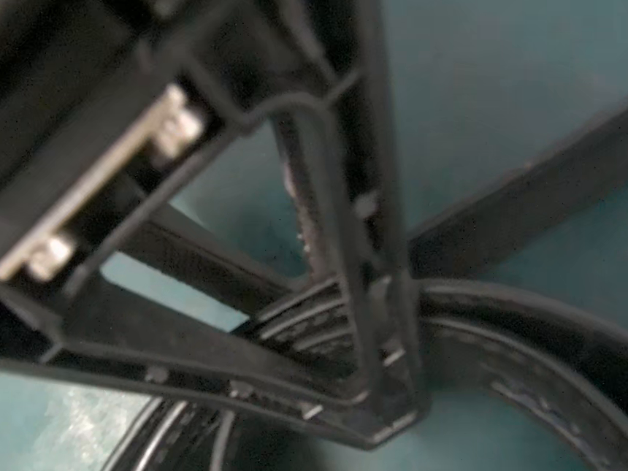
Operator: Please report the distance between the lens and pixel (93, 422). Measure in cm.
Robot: roughly 12.5 cm
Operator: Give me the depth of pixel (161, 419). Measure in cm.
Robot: roughly 10.2 cm
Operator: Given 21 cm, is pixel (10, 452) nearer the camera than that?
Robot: yes
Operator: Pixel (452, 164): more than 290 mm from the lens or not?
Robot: no
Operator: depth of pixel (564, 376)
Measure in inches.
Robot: roughly 4.0 in
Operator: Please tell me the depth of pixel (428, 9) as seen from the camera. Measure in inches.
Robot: roughly 6.5 in
